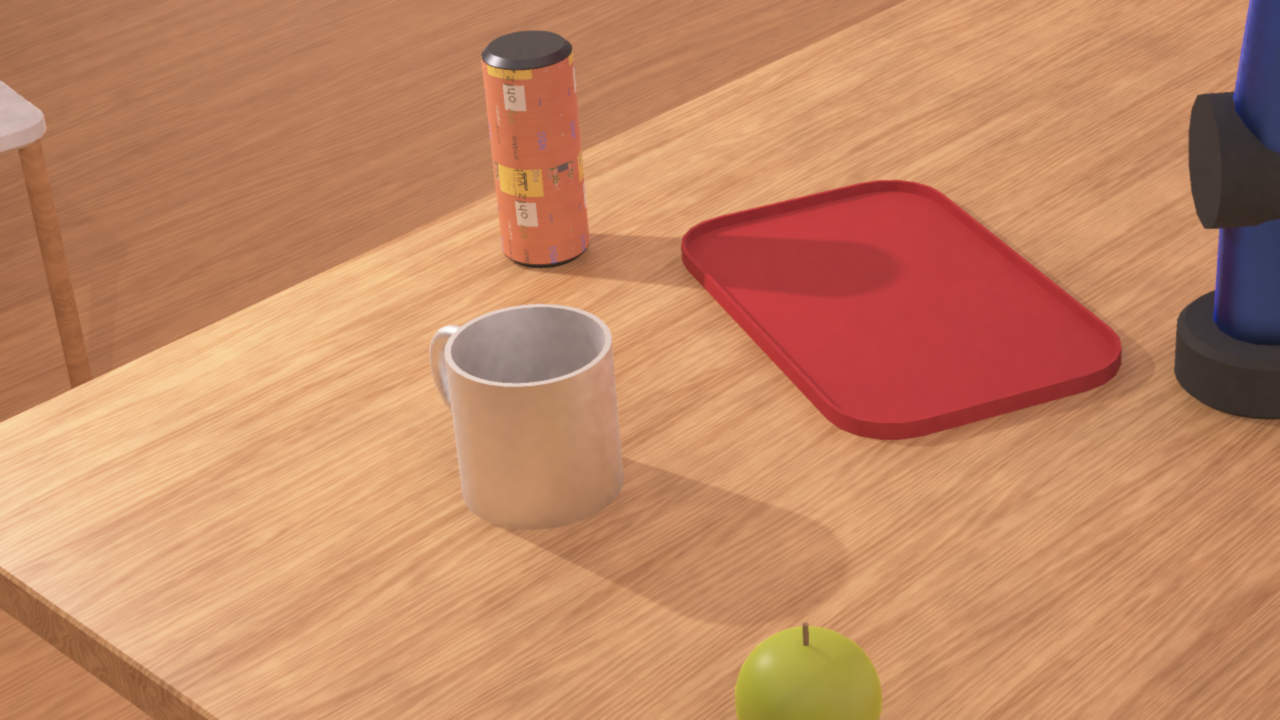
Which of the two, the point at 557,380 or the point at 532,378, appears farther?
the point at 532,378

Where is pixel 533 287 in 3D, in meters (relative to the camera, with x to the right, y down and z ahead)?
(-0.063, -0.043, 1.327)

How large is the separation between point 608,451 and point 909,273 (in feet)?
0.913

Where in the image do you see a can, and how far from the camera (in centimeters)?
[536,148], 130.5 centimeters

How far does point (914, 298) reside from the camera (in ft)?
4.190

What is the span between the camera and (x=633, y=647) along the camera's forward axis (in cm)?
101.5

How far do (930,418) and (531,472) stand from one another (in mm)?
212

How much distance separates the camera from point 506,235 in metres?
1.346

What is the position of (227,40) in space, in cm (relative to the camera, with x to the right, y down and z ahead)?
(-76.0, -58.9, 414.7)

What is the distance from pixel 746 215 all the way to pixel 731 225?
1.1 cm

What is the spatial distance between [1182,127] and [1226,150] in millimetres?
385

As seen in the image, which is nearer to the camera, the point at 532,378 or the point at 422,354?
the point at 532,378

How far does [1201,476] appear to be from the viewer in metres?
1.105

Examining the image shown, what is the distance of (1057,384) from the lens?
3.845 feet

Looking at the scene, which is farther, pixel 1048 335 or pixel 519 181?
pixel 519 181

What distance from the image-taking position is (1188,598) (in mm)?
1019

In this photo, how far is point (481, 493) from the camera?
110.6 centimetres

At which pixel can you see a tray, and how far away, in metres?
(898, 309), 1.267 metres

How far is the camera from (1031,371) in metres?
1.198
